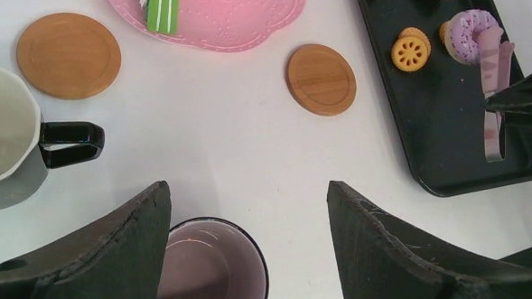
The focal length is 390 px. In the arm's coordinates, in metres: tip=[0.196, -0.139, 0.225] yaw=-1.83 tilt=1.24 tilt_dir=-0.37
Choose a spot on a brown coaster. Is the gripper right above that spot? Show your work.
Brown coaster: at (69, 51)
Spot straight below the gripper: (188, 230)
Error right in the image ~ -0.109 m
Error up in the image ~ 0.171 m
Image right, in the arm's axes = (cos(yaw), sin(yaw)) = (cos(-1.83), sin(-1.83)) = (-0.256, -0.967)
Image up, in the arm's axes = (-sin(yaw), cos(yaw)) = (0.967, -0.256)
Move = error right * image right + error up * image up = -0.109 * (-0.256, -0.967) + 0.171 * (0.967, -0.256) = (0.193, 0.062) m
Goal = tip + move = (0.196, -0.139) + (0.193, 0.062) = (0.389, -0.077) m
Distance to move = sqrt(0.193**2 + 0.062**2) = 0.203 m
Lined up (within 0.02 m)? 0.203 >= 0.02, so no
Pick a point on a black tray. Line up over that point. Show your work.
Black tray: at (433, 94)
Spot straight below the gripper: (188, 230)
Error right in the image ~ 0.323 m
Error up in the image ~ 0.195 m
Image right, in the arm's axes = (cos(yaw), sin(yaw)) = (cos(-1.83), sin(-1.83)) = (-0.256, -0.967)
Image up, in the arm's axes = (-sin(yaw), cos(yaw)) = (0.967, -0.256)
Move = error right * image right + error up * image up = 0.323 * (-0.256, -0.967) + 0.195 * (0.967, -0.256) = (0.106, -0.362) m
Goal = tip + move = (0.196, -0.139) + (0.106, -0.362) = (0.302, -0.501) m
Distance to move = sqrt(0.106**2 + (-0.362)**2) = 0.377 m
Lined up already (within 0.02 m)? 0.377 >= 0.02, so no
